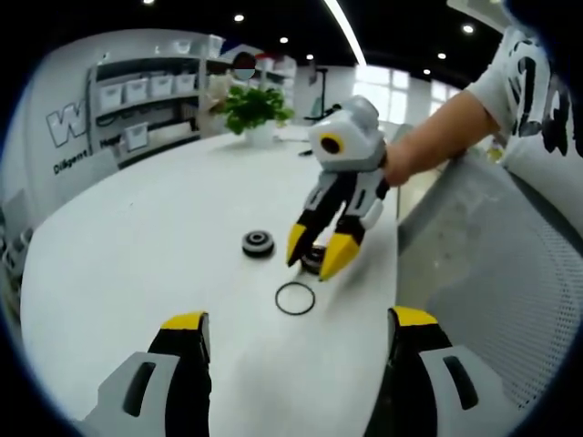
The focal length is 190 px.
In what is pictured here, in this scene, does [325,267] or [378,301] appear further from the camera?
[378,301]

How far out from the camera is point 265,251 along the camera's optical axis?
25.1 centimetres

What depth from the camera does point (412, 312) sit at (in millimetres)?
89

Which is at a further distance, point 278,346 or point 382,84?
point 382,84

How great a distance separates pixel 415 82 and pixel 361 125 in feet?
18.741

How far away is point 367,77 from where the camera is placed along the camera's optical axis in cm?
382.9

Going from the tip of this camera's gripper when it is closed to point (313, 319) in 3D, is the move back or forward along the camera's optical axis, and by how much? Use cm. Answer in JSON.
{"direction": "forward", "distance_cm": 6.6}

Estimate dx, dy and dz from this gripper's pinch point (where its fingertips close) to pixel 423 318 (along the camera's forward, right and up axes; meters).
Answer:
(-0.035, 0.067, 0.007)

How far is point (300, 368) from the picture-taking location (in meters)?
0.136

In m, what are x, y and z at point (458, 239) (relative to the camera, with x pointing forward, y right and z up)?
(0.196, 0.223, -0.022)

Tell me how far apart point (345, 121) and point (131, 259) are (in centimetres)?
35.4

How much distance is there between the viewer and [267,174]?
0.524 meters

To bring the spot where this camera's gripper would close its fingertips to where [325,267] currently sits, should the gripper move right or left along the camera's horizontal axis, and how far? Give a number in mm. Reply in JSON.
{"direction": "right", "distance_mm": 24}

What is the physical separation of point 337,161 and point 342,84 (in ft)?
18.276

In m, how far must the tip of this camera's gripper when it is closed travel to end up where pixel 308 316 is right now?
0.079

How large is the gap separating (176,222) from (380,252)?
0.356m

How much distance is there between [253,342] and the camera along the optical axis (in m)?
0.155

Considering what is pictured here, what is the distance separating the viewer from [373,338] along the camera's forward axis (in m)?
0.159

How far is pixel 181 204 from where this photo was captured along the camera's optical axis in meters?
0.374

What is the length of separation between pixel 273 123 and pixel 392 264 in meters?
0.822

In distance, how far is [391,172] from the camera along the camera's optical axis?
0.224 metres

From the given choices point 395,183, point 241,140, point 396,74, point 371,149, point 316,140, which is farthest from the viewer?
point 396,74

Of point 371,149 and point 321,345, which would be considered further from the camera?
point 371,149

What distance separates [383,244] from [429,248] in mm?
82

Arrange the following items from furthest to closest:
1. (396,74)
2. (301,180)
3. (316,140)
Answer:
(396,74)
(301,180)
(316,140)

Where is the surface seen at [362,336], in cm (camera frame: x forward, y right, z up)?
(16.2, 6.6, -11.3)

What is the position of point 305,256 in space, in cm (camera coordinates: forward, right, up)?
(23.4, 1.2, -3.9)
